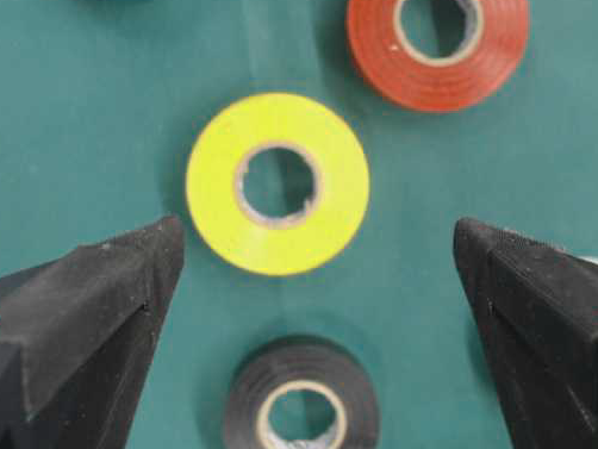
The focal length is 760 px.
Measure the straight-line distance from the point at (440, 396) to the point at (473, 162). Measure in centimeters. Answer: 10.7 cm.
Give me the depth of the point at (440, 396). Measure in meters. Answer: 0.346 m.
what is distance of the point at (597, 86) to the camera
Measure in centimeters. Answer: 33.2 cm.
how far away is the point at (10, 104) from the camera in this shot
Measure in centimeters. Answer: 32.7 cm.
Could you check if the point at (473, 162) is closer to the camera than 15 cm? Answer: No.
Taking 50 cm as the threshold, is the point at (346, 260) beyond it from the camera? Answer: No.
